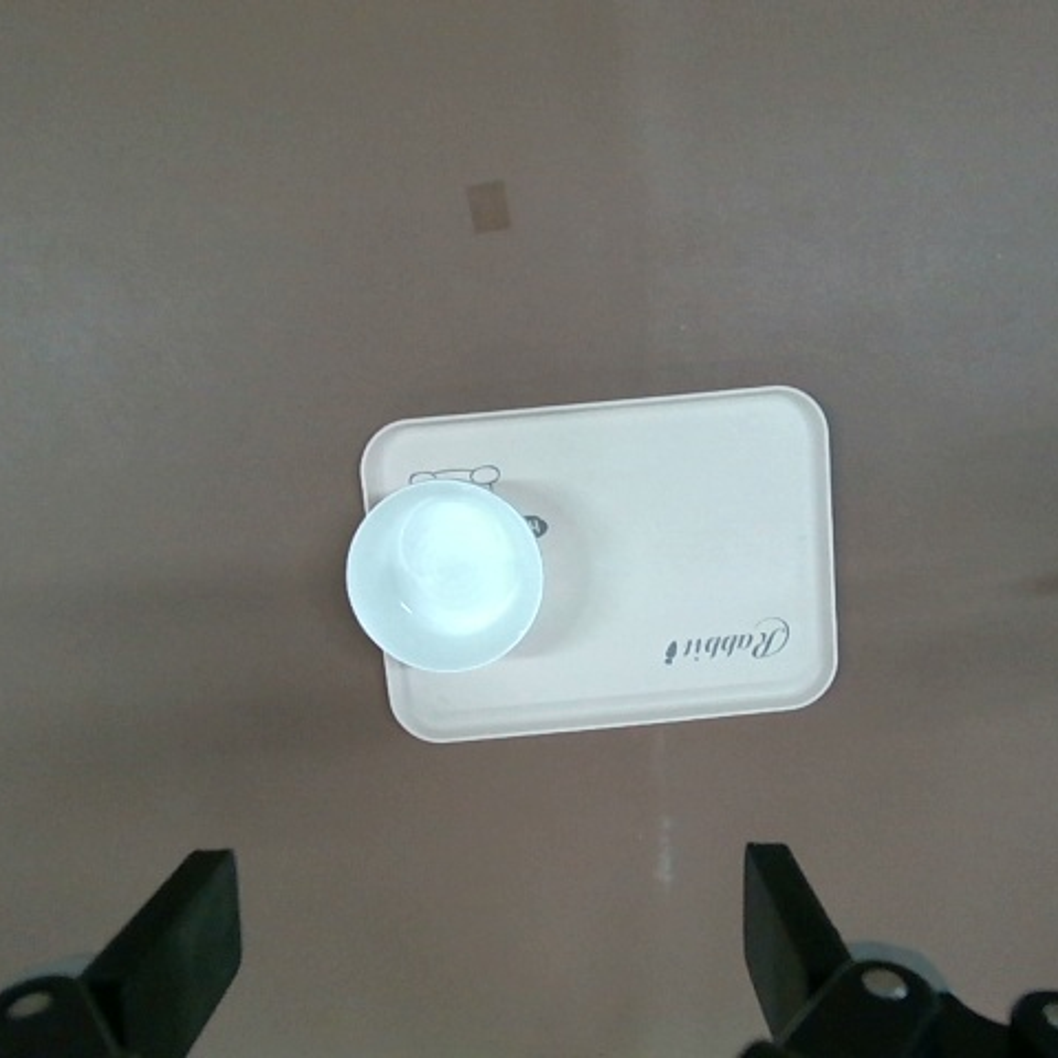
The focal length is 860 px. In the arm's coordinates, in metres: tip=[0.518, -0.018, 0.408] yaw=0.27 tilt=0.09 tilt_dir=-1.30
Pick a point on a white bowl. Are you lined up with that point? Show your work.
White bowl: pixel (441, 560)
Going straight down, the gripper lands at: (532, 538)
Error right in the image: about -0.059 m
Error up in the image: about -0.020 m
Image right, in the arm's axes = (cos(yaw), sin(yaw)) = (cos(0.27), sin(0.27)) = (0.964, 0.267)
Image up, in the arm's axes = (-sin(yaw), cos(yaw)) = (-0.267, 0.964)
Move = error right * image right + error up * image up = -0.059 * (0.964, 0.267) + (-0.020) * (-0.267, 0.964) = (-0.052, -0.035) m
Goal = tip + move = (0.518, -0.018) + (-0.052, -0.035) = (0.466, -0.053) m
Length of the move = sqrt((-0.052)^2 + (-0.035)^2) = 0.063 m
Lined up (within 0.02 m)? 0.063 >= 0.02, so no
